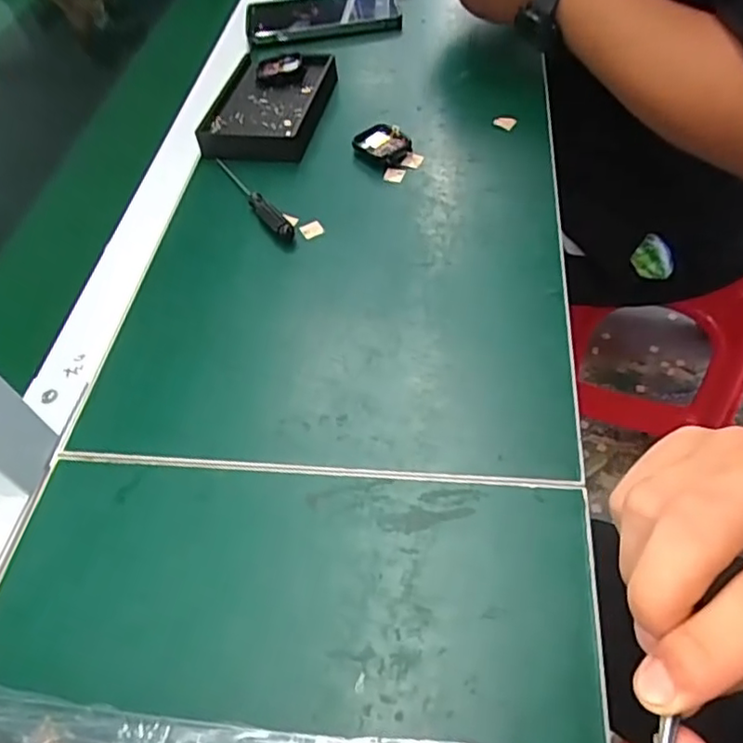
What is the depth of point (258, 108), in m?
0.53
